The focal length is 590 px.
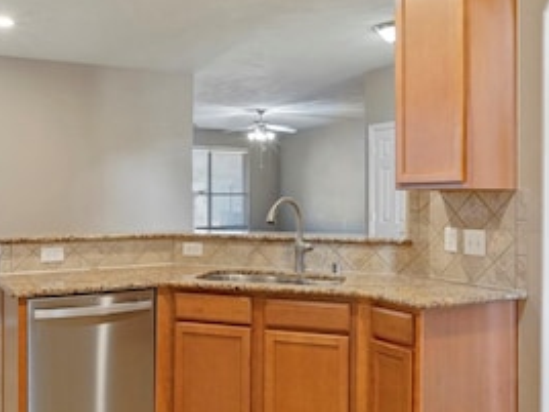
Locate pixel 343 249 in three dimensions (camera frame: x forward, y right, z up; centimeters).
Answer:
(323, 35, -23)

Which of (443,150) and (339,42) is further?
(339,42)

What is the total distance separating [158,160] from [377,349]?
4.42 m

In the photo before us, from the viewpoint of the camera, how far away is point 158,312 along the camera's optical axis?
2.84 metres

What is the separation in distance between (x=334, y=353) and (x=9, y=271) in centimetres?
167

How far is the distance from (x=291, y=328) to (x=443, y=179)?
0.94 m

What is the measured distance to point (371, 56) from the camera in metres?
6.01

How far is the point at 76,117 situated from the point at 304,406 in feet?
14.2

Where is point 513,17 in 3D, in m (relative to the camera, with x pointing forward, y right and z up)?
(2.71, 1.03, 0.83)

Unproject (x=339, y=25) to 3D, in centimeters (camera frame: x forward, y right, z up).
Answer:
(492, 51, 148)

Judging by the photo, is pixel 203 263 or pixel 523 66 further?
pixel 203 263

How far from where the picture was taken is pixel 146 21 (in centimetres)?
464

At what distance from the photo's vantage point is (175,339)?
286 centimetres

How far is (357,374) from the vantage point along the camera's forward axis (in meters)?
2.67

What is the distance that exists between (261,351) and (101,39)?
3528 millimetres

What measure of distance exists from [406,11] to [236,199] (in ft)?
29.1

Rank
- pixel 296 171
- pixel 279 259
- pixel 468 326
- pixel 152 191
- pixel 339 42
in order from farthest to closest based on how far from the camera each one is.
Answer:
pixel 296 171, pixel 152 191, pixel 339 42, pixel 279 259, pixel 468 326

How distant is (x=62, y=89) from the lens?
19.4ft

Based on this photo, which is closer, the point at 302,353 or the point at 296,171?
the point at 302,353

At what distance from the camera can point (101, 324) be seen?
2682mm

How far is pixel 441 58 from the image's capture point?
2.65 meters

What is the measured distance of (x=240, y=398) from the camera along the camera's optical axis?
2808mm

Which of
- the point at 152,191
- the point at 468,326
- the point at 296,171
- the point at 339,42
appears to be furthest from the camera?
the point at 296,171
